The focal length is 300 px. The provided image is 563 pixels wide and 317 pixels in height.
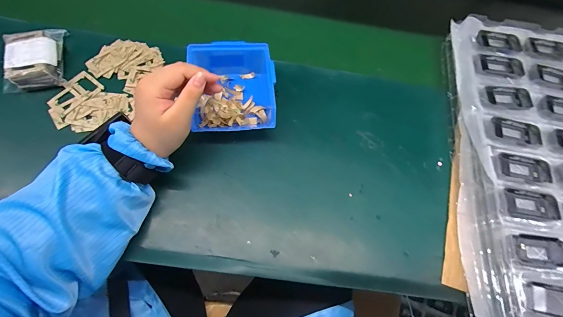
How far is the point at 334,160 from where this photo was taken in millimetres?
465

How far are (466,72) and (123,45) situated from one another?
0.57 metres

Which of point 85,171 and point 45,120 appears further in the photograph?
point 45,120

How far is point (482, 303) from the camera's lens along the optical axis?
37.5cm

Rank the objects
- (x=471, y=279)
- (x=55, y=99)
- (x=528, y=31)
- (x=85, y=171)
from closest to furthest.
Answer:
1. (x=85, y=171)
2. (x=471, y=279)
3. (x=55, y=99)
4. (x=528, y=31)

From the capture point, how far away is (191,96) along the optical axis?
33.0 centimetres

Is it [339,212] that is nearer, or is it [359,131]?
[339,212]

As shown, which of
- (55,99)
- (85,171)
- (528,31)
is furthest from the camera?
(528,31)

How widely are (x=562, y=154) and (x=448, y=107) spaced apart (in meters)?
0.17

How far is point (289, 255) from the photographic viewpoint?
39.8 centimetres

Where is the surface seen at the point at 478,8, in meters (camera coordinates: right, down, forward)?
(0.632, -0.481, 0.984)

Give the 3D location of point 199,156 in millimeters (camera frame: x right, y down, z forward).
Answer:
(-119, -3, 427)

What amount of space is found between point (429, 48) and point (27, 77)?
2.470 feet

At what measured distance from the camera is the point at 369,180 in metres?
0.45

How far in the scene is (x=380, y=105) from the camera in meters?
0.51

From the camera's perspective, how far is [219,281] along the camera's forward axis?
0.81m

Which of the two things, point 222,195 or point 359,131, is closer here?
point 222,195

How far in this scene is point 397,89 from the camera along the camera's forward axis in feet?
1.70

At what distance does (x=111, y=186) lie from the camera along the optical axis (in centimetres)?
33.5

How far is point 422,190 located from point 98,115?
505 mm

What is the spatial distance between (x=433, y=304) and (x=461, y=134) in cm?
68.2

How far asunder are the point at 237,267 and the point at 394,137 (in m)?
0.31

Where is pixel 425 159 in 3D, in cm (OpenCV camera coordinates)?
(22.9, 0.2, 47.9)
